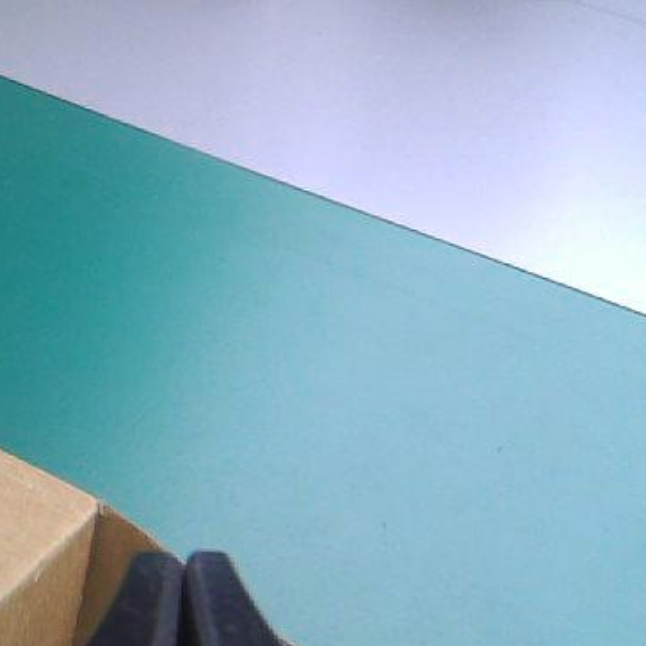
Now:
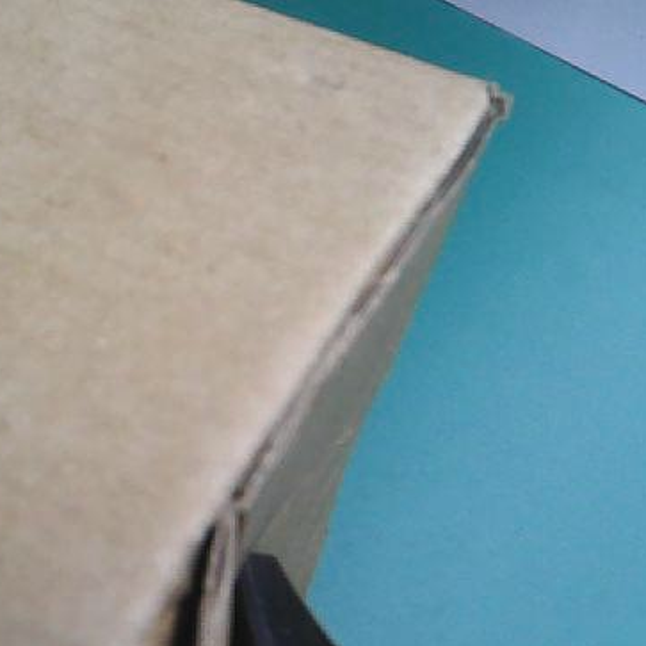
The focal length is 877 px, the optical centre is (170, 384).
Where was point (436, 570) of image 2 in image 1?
[200, 488]
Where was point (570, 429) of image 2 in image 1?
[250, 396]
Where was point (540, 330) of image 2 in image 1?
[224, 346]
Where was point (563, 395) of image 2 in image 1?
[243, 379]
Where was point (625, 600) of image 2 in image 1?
[292, 475]
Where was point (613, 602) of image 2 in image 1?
[287, 478]
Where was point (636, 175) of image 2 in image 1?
[257, 243]
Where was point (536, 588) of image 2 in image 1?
[250, 482]
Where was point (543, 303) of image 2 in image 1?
[223, 330]
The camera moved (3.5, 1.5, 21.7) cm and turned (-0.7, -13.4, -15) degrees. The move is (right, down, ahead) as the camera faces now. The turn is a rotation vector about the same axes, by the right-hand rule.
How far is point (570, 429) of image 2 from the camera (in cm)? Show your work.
Same point in image 1: (250, 396)
Lens distortion: small
Corrected for the turn = (250, 396) rotated by (0.7, 13.4, 15) degrees = (458, 435)
Shift in x = 458 - 570 = -112 px
Pixels from centre = 458 - 170 = 288 px
Depth = (focal length * move right - pixels from centre * move ahead) / shift = (877 * 3.5 - 288 * 21.7) / (-112) = (3069.5 - 6249.6) / (-112) = -3180.1 / (-112) = 28.4 cm
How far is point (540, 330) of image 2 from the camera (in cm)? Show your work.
Same point in image 1: (224, 346)
Lens distortion: small
Corrected for the turn = (224, 346) rotated by (0.7, 13.4, 15) degrees = (445, 377)
Shift in x = 445 - 540 = -95 px
Pixels from centre = 445 - 170 = 275 px
Depth = (focal length * move right - pixels from centre * move ahead) / shift = (877 * 3.5 - 275 * 21.7) / (-95) = (3069.5 - 5967.5) / (-95) = -2898 / (-95) = 30.5 cm
